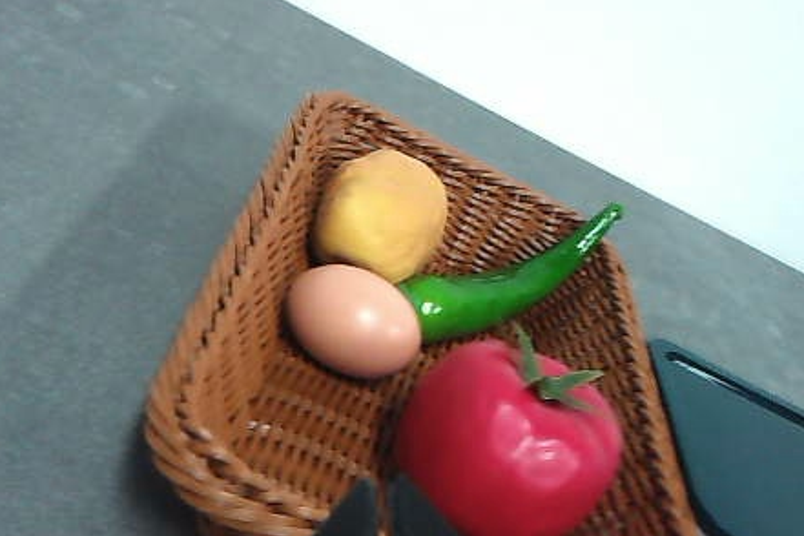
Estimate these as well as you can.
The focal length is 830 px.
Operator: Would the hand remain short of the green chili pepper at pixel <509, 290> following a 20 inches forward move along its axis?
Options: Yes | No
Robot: No
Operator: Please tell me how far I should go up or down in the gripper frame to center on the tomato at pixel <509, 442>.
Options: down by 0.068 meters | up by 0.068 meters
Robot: down by 0.068 meters
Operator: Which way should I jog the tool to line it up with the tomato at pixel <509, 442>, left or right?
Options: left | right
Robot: right
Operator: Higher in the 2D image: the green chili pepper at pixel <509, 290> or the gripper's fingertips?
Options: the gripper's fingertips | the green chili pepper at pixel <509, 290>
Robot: the green chili pepper at pixel <509, 290>
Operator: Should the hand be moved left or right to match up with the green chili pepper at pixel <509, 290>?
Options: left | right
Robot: right
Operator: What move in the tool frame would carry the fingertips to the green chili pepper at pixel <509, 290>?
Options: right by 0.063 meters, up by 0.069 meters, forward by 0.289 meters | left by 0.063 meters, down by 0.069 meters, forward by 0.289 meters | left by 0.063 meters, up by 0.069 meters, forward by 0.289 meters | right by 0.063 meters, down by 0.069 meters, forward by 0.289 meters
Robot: right by 0.063 meters, down by 0.069 meters, forward by 0.289 meters
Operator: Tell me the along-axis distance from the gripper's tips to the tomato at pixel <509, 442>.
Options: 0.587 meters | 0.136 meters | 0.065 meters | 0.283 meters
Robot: 0.136 meters
